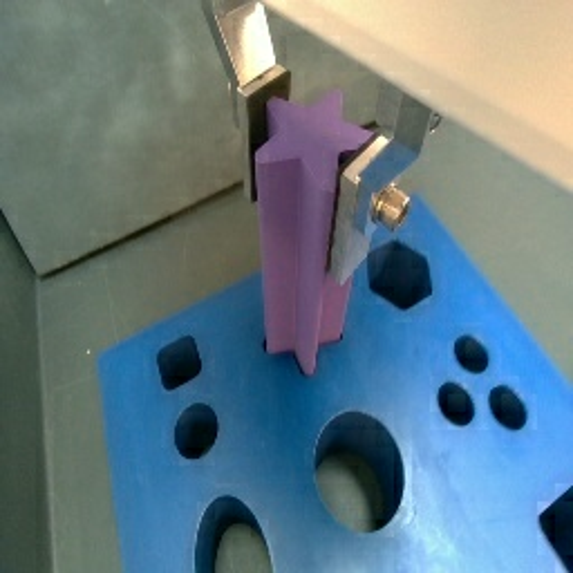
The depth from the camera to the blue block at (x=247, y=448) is 7 in.
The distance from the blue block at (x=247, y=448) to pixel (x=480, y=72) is 6 in.
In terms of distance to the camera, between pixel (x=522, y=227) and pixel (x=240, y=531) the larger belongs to pixel (x=522, y=227).
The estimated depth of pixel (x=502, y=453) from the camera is 7 in.
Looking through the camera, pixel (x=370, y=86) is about 14 in away.
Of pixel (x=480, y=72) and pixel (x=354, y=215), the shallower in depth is pixel (x=480, y=72).
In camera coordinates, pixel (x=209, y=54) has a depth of 12 in.
